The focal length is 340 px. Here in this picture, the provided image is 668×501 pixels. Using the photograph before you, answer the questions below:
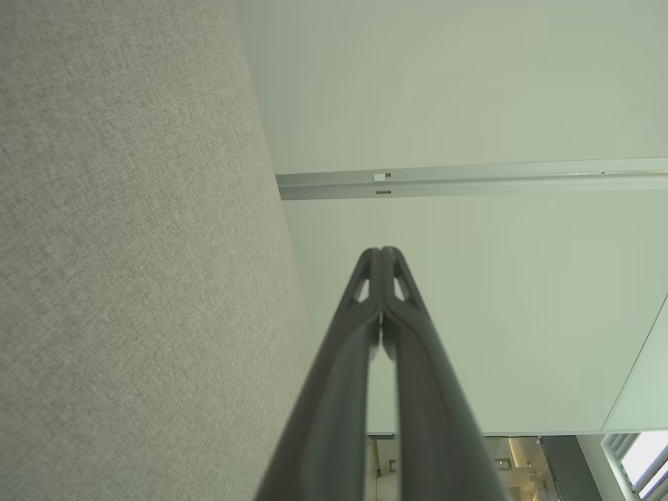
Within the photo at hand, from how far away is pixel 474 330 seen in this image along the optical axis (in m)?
0.919

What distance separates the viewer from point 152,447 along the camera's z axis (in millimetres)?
207

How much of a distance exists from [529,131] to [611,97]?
0.507 feet

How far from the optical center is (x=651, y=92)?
0.537 m

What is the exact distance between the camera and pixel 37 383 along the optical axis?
5.75 inches

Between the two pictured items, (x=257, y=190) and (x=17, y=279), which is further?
(x=257, y=190)

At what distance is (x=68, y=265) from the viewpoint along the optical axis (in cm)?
15.8

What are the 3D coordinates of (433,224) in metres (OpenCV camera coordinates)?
(0.234, -0.062, 0.769)

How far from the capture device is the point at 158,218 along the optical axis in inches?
8.25

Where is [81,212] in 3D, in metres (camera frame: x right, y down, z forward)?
(-0.115, -0.017, 0.163)

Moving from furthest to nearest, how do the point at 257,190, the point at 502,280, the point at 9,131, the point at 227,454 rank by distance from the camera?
the point at 502,280 → the point at 257,190 → the point at 227,454 → the point at 9,131

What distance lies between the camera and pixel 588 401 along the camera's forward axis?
3.255ft

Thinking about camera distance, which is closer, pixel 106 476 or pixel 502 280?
pixel 106 476

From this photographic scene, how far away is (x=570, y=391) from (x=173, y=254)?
3.964 ft

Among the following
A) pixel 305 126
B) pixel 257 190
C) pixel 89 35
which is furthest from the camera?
pixel 305 126

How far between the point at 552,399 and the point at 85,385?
1236 mm

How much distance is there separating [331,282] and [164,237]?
0.705m

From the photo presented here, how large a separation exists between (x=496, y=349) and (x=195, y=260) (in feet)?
3.085

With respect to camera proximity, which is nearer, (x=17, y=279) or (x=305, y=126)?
(x=17, y=279)

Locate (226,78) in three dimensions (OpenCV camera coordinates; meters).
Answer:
(-0.090, -0.146, 0.291)

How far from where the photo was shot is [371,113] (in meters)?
0.649

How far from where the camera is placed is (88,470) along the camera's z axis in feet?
0.550

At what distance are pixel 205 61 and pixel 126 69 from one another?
3.47 inches
